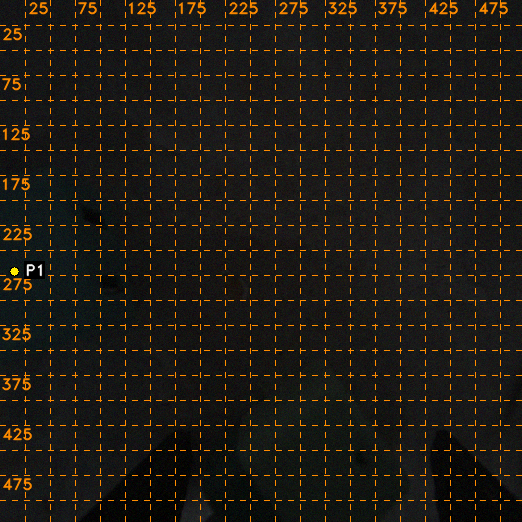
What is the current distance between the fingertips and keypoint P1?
0.089 m

